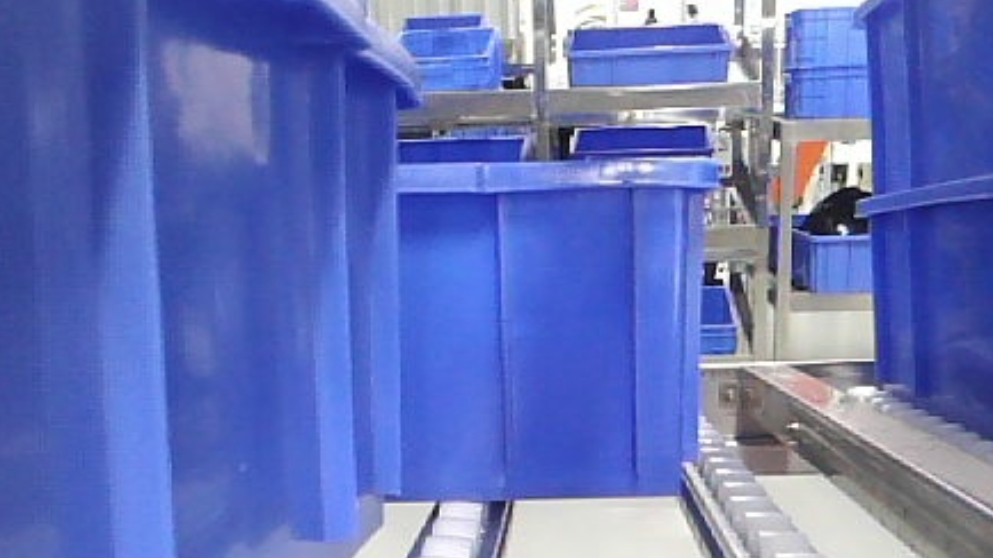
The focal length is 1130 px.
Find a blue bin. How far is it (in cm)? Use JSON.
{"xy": [550, 284], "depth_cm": 58.1}
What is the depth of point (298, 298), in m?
0.336
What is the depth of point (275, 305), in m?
0.322
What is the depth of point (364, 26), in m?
0.338
